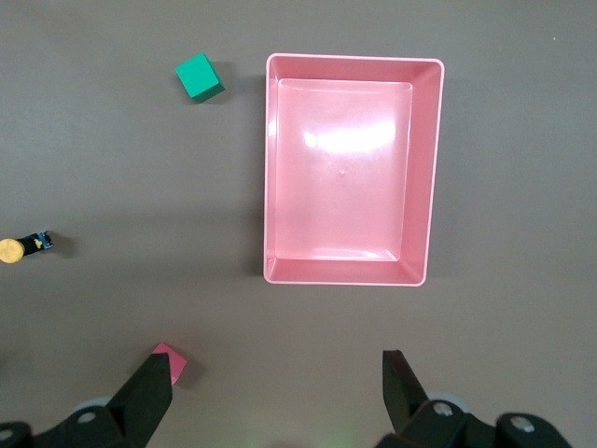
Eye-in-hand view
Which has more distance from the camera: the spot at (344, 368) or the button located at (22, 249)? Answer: The farther one is the spot at (344, 368).
